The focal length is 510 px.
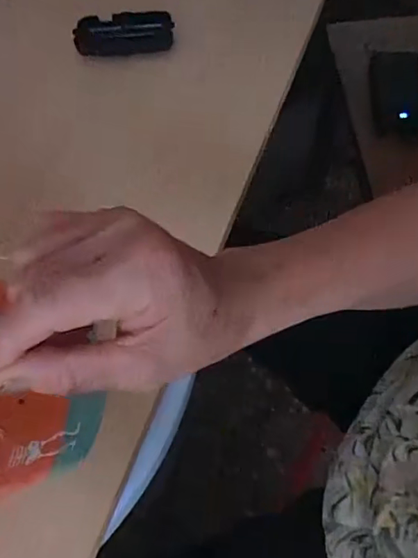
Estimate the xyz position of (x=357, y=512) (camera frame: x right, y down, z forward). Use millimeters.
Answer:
(117, 183, 414)

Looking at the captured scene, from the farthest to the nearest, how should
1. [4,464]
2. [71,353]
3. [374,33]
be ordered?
[374,33]
[4,464]
[71,353]

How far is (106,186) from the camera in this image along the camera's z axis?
1010 mm

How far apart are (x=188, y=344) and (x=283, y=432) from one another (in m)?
0.38

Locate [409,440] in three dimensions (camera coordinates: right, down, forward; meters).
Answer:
(0.142, 0.114, 0.371)

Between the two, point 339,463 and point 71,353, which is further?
point 339,463

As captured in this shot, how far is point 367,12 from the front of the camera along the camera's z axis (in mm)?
1406

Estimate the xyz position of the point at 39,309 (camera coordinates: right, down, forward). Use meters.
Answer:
(-0.064, 0.011, 0.192)

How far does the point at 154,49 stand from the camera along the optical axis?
58.4cm

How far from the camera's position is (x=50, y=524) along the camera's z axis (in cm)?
41.5

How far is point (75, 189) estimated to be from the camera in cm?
98.7

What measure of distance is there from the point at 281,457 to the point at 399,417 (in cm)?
21.3

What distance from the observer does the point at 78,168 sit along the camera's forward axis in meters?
0.97

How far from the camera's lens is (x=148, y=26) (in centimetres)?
57.0

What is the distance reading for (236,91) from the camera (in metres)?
0.99

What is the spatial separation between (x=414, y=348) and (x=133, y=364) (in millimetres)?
336

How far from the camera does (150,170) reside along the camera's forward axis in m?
1.03

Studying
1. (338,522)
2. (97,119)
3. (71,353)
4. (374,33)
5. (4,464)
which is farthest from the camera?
(97,119)

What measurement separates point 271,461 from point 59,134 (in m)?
0.68

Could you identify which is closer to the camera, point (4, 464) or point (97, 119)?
point (4, 464)

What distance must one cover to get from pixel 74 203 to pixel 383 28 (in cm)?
64.2

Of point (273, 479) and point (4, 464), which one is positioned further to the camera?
point (273, 479)

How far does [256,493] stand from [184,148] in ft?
2.30
